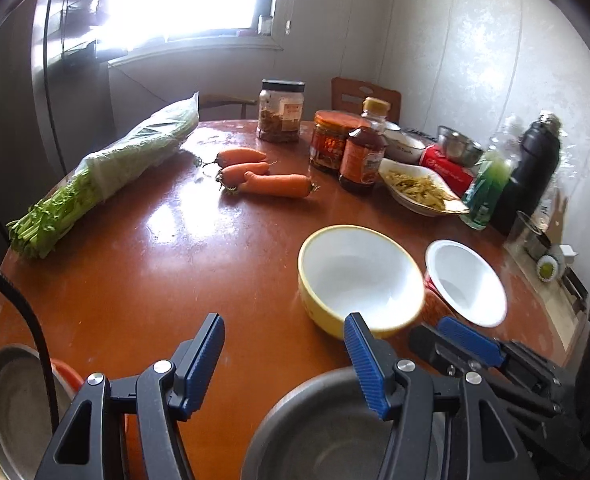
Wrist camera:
> please estimate depth for the spot at pixel (454, 176)
approximately 418 mm
> From where this photo was taken, how far away is the spot at pixel (382, 285)?
approximately 231 mm
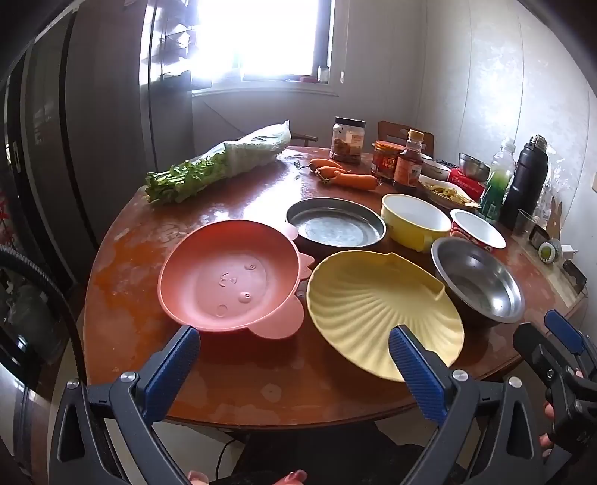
> please estimate depth for the spot at pixel (209, 213)
approximately 336 mm
> From where this photo was taken, how far away is the spot at pixel (396, 263)?
approximately 236 mm
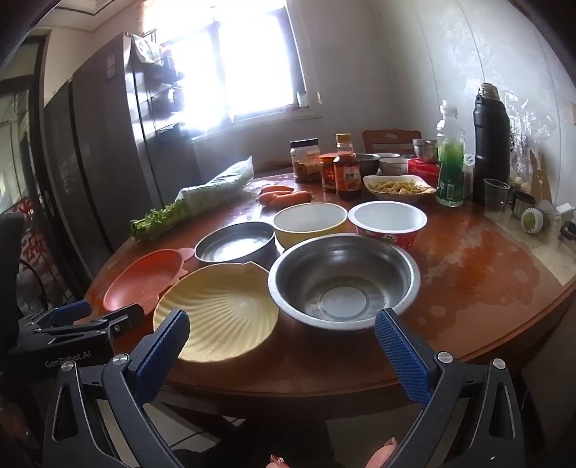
> please estimate depth for the spot at pixel (459, 279)
approximately 210 mm
> From where this photo was taken, how far away is the spot at pixel (251, 124)?
approximately 1350 mm
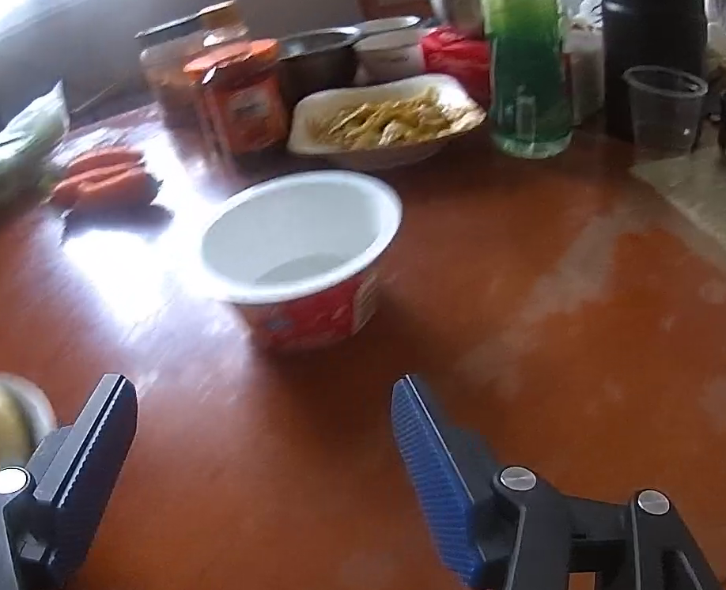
> please estimate depth for the spot at pixel (431, 51)
approximately 456 mm
> From where this photo was taken, how far away is the spot at pixel (372, 342)?
approximately 245 mm
